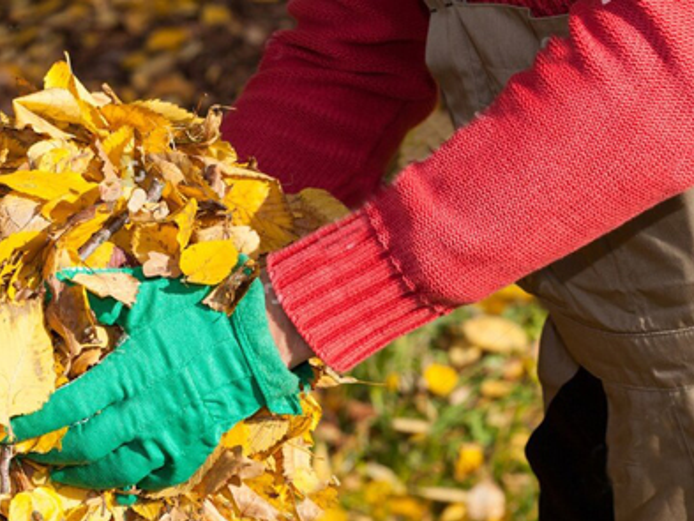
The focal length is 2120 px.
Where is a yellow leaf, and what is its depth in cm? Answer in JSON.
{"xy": [16, 361], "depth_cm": 147.9}
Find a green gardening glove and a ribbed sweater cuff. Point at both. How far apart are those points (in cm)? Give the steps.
Green gardening glove: pixel (165, 391), depth ~ 149.0 cm
Ribbed sweater cuff: pixel (347, 292), depth ~ 149.6 cm
Gap across the image ~ 14.6 cm
Depth gap = 149.6 - 149.0 = 0.6 cm
Straight-line distance = sqrt(gap across the image**2 + depth gap**2) = sqrt(14.6**2 + 0.6**2) = 14.6 cm
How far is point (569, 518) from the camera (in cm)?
181.7
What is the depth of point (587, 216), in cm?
145.4
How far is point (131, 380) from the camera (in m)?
1.491
